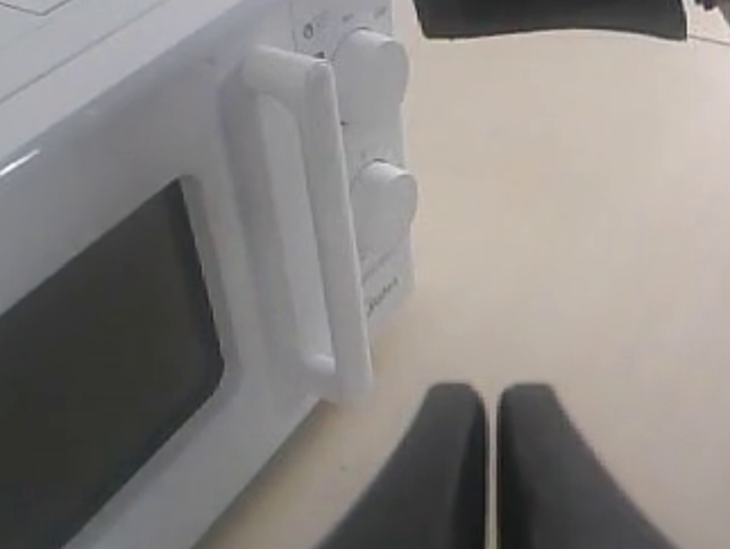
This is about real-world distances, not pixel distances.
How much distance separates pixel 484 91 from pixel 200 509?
47.3 cm

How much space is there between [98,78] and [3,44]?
51 millimetres

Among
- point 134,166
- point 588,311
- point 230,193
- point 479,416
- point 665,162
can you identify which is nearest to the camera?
point 479,416

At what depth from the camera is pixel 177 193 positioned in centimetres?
44.9

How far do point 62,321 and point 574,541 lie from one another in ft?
1.177

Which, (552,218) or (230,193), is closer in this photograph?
(230,193)

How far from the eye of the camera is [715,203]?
2.469 ft

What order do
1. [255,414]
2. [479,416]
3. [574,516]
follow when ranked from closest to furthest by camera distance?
[574,516]
[479,416]
[255,414]

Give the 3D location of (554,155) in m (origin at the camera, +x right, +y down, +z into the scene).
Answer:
(0.141, -0.089, 0.821)

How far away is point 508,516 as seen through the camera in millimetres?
89

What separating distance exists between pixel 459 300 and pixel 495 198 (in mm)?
111

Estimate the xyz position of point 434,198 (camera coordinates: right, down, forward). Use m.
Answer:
(0.049, -0.054, 0.798)

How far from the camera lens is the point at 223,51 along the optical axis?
44.7 centimetres

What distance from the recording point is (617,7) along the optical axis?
12.09 inches

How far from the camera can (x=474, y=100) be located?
892 millimetres

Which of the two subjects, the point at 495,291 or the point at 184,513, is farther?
the point at 495,291

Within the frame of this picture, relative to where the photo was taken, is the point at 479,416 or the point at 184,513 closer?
the point at 479,416

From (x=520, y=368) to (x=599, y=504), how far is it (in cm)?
57.7

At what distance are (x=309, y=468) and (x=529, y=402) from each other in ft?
1.643

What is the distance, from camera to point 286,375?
57.3cm

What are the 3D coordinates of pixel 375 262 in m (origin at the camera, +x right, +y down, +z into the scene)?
(0.006, -0.007, 0.602)

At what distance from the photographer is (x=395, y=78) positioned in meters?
0.543

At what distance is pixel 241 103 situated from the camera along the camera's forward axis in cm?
45.9
